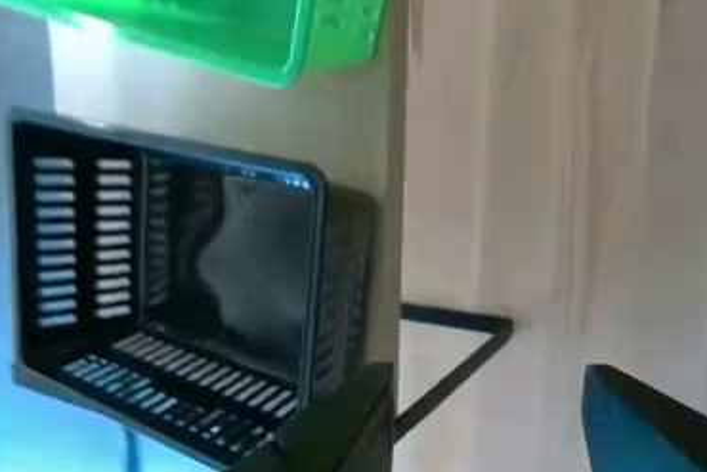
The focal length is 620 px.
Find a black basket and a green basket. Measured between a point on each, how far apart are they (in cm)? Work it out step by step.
Black basket: pixel (195, 243), depth ≈ 28.3 cm
Green basket: pixel (258, 4), depth ≈ 23.7 cm
Offset across the image ≈ 9.8 cm
Depth offset = 28.3 - 23.7 = 4.6 cm
Straight-line distance = √(offset across the image² + depth offset²) = √(9.8² + 4.6²) = 10.8 cm
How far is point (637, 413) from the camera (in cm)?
8.4
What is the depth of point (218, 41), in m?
0.201
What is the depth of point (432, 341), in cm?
40.2
